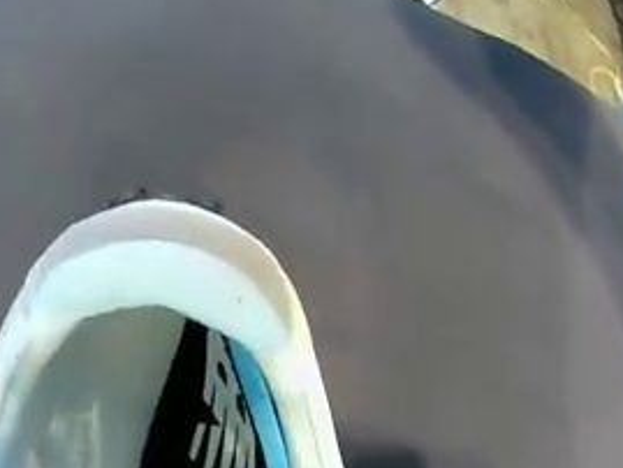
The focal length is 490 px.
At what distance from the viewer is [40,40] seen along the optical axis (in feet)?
0.710

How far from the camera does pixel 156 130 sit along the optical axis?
21.5 centimetres

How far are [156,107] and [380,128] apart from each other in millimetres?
110

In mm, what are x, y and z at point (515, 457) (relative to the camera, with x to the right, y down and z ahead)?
(110, 103, 217)

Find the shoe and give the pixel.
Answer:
(42, 427)

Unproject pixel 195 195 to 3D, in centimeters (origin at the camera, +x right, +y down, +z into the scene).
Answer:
(-4.9, -1.7, 20.9)

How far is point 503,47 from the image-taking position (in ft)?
1.012

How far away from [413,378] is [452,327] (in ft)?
0.108

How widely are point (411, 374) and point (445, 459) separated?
4.4 cm

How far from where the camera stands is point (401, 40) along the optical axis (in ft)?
0.912

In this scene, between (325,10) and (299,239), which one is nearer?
(299,239)

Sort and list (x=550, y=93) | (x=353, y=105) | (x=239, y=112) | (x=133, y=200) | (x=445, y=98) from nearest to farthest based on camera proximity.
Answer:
(x=133, y=200) → (x=239, y=112) → (x=353, y=105) → (x=445, y=98) → (x=550, y=93)

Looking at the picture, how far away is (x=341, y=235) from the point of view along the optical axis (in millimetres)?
223

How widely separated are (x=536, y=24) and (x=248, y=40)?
1.850 meters

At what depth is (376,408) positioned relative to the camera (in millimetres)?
202

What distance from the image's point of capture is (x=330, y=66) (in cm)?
25.5

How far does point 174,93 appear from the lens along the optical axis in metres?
0.224

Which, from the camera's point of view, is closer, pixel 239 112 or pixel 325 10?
pixel 239 112
